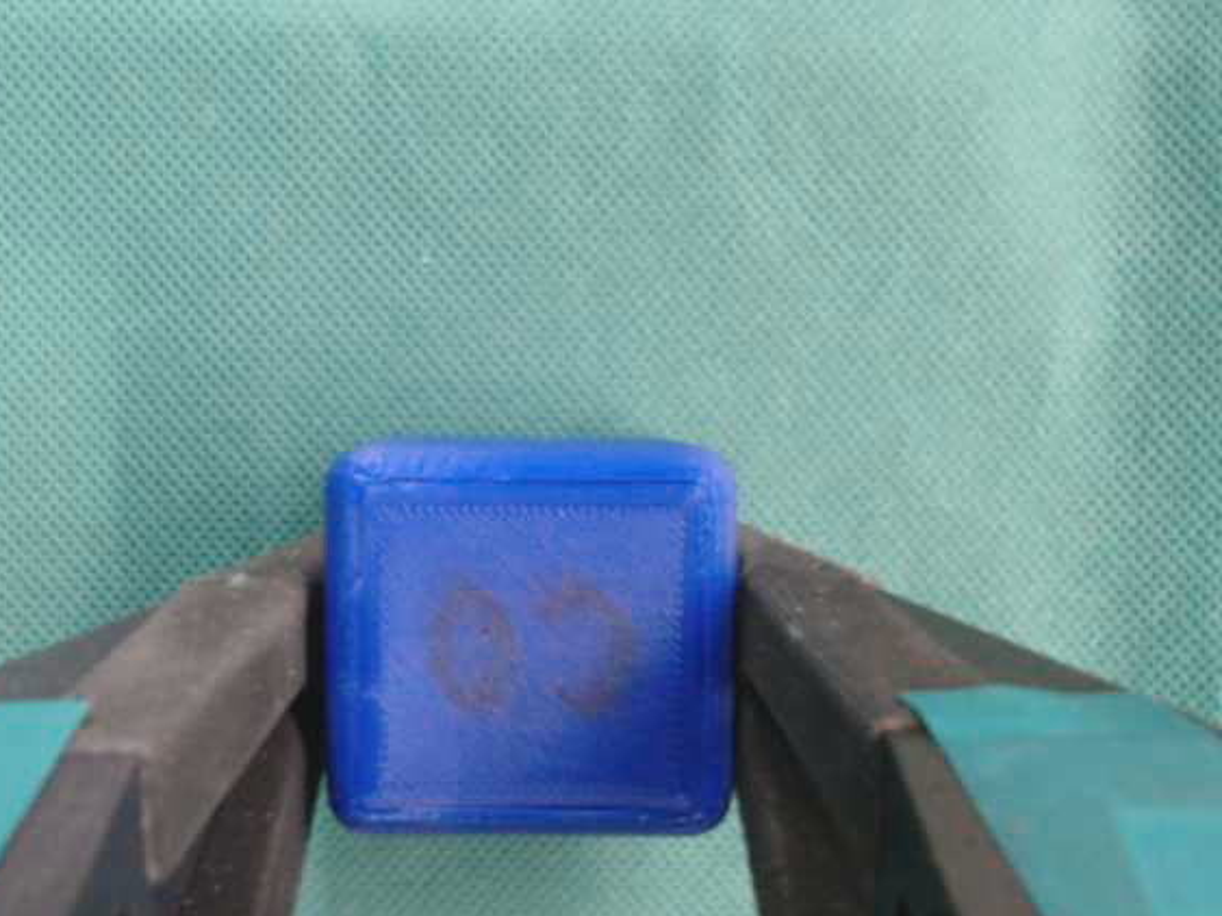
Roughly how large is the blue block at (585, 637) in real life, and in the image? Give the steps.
True size ≈ 3.8 cm
Edge pixels: (326, 637), (732, 637)
Size in the image = 732 - 326 = 406 px
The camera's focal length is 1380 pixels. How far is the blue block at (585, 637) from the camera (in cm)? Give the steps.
Distance from the camera = focal length × true size / size in the image = 1380 × 3.8 / 406 = 12.9 cm
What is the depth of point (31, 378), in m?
0.169
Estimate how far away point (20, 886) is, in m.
0.080
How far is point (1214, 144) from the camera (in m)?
0.170
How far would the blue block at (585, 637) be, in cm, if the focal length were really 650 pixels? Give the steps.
Distance from the camera = focal length × true size / size in the image = 650 × 3.8 / 406 = 6.1 cm
